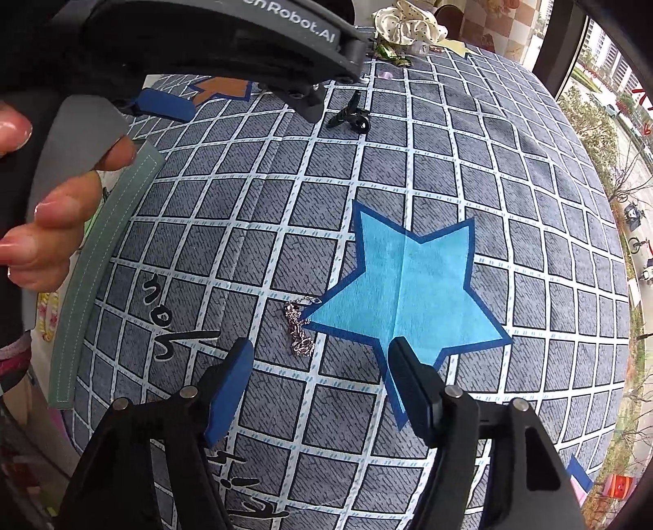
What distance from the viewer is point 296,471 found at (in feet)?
0.374

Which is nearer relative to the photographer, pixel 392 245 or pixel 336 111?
pixel 392 245

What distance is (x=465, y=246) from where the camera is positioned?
0.469 feet

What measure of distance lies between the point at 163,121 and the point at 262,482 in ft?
1.295

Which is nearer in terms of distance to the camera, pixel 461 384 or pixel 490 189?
pixel 461 384

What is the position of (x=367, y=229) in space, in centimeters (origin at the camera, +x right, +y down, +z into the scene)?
(2.9, -3.0, 15.3)

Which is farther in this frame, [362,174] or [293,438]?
[362,174]

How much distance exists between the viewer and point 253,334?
14.3 centimetres

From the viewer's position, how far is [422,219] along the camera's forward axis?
152mm

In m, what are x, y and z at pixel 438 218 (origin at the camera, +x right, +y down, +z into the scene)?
(0.079, -0.040, 0.151)

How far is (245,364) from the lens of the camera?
98 mm

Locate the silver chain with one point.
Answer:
[299, 325]

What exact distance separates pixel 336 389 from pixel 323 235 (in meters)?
0.092

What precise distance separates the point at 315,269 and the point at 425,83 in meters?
0.248

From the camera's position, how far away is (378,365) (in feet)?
0.425

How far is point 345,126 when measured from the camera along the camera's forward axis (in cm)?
18.5

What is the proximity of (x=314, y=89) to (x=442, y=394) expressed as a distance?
135mm

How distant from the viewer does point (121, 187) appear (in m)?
0.163
